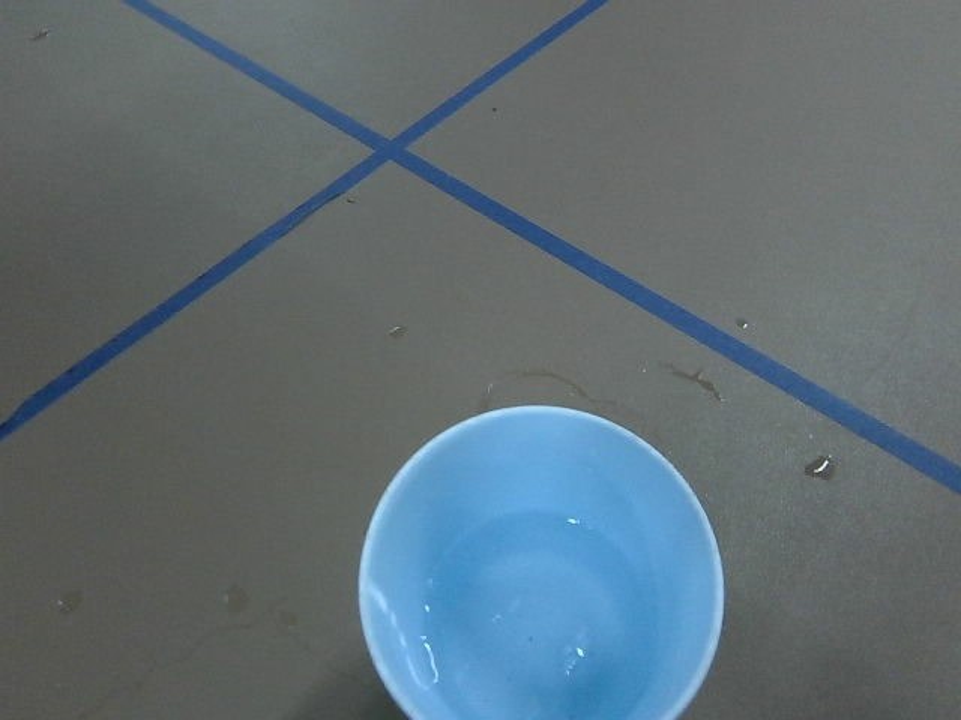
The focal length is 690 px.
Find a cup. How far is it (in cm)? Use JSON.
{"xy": [542, 581], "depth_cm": 21.3}
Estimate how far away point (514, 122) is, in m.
0.356
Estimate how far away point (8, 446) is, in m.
0.267
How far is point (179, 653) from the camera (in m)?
0.220
